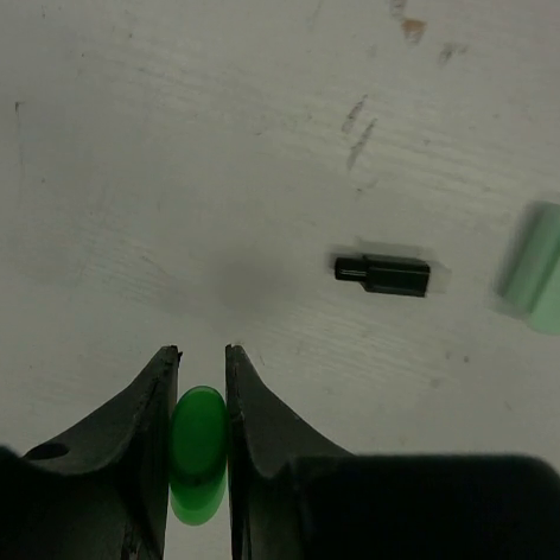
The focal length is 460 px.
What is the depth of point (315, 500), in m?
0.033
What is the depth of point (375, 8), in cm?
15.5
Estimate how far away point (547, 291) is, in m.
0.166
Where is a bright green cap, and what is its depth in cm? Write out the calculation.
Location: (198, 420)
Edges: (195, 525), (200, 387)
Apparent size = sqrt((200 - 195)^2 + (525 - 387)^2) = 138 px
Actual size: about 3.4 cm
Depth = focal length * actual size / apparent size = 460 * 3.4 / 138 = 11.3 cm
